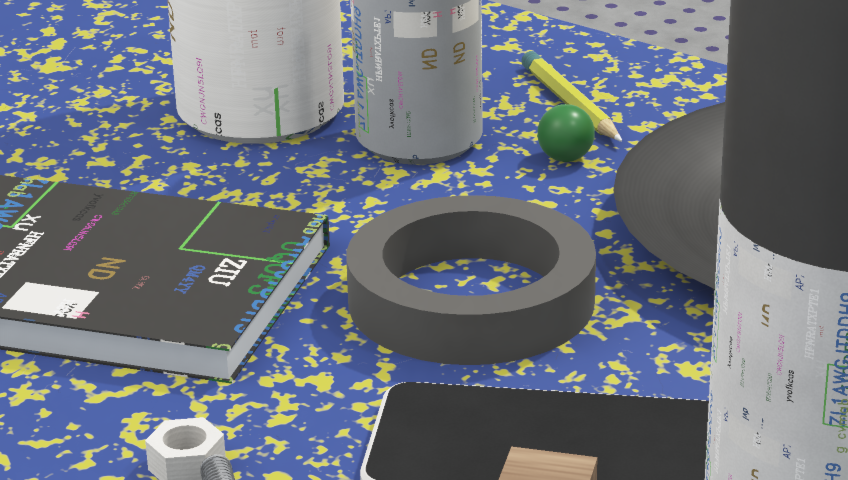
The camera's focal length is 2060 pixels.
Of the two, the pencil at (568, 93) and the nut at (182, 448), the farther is the pencil.
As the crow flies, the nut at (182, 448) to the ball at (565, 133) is 0.291 meters.
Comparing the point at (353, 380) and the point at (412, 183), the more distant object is the point at (412, 183).
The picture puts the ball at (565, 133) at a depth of 0.996 meters.
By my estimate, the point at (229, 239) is 0.915 meters from the camera.
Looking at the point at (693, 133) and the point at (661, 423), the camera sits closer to the point at (661, 423).
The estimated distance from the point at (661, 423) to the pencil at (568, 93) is 0.310 meters.
